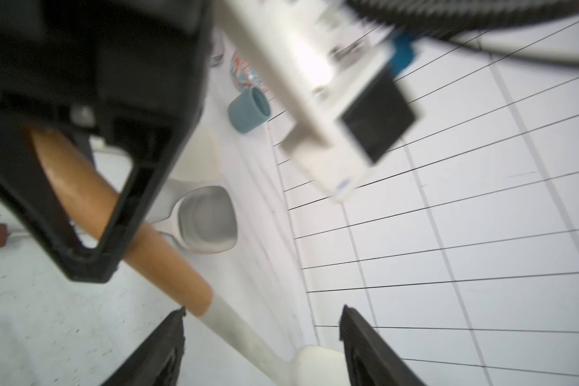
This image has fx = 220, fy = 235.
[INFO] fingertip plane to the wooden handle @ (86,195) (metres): 0.01
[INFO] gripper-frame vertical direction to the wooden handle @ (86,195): up
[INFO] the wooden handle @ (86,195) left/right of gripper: left
